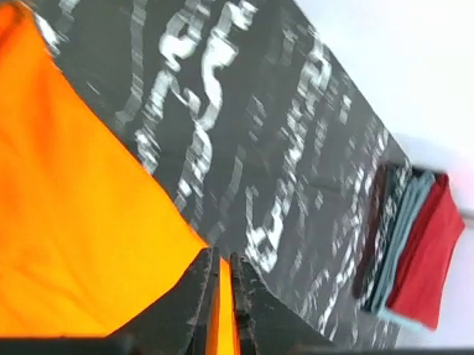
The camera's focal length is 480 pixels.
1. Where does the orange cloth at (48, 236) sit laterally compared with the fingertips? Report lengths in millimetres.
About 84 mm left, I think.
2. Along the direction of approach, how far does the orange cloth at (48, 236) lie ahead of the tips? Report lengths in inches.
2.0 in in the pointing direction.
